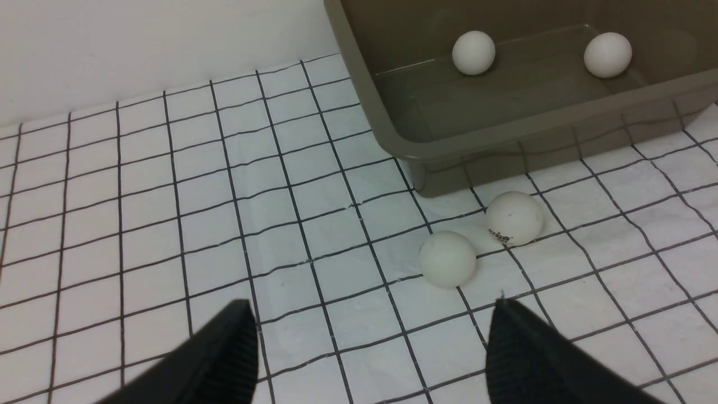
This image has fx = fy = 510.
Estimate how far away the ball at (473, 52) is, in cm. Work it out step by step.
True span ≈ 4.0 cm
Edge pixels: (473, 31), (473, 74)
Span in the image = 74 − 31 = 43 px
Distance = focal length × true span / span in the image = 510 × 4.0 / 43 = 47.4 cm
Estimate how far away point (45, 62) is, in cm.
47.8
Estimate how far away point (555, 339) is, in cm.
9.4
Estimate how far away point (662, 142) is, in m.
0.43
